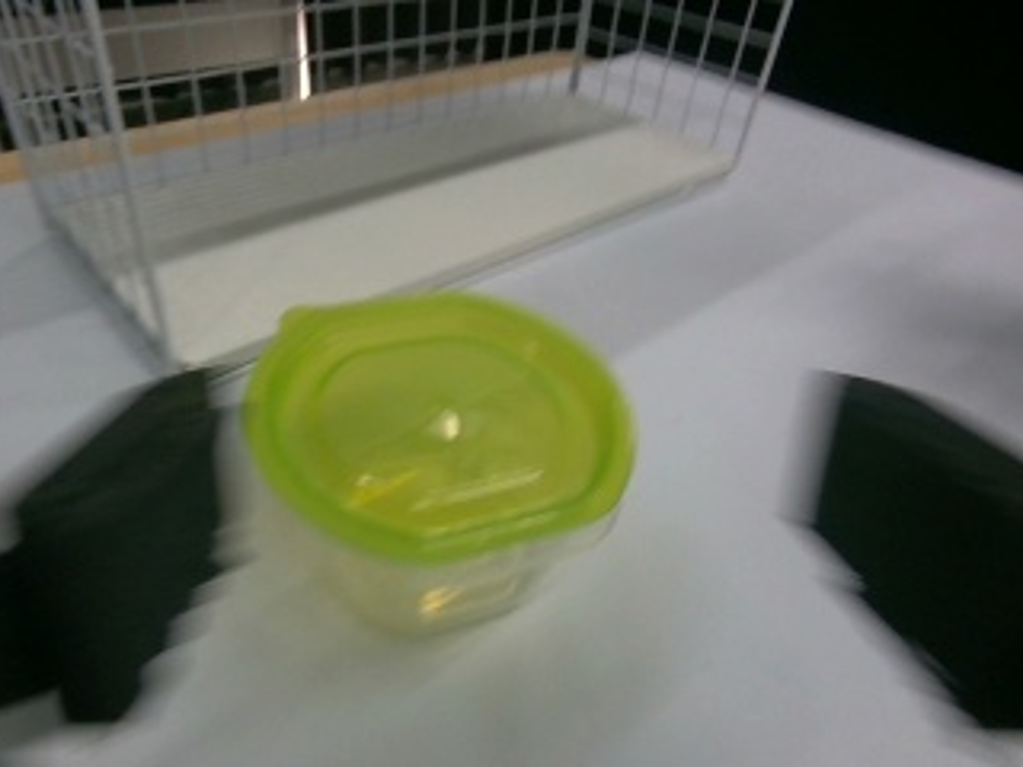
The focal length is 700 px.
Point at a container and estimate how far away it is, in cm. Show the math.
Location: (442, 423)
Edge pixels: (266, 483), (630, 434)
Apparent size = √((630 − 266)² + (483 − 434)²) = 367 px
Real size ≈ 9.7 cm
Distance from the camera = focal length × real size / apparent size = 700 × 9.7 / 367 = 18.5 cm
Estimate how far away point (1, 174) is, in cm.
41.7
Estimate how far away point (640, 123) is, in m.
0.51
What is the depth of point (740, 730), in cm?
19.1
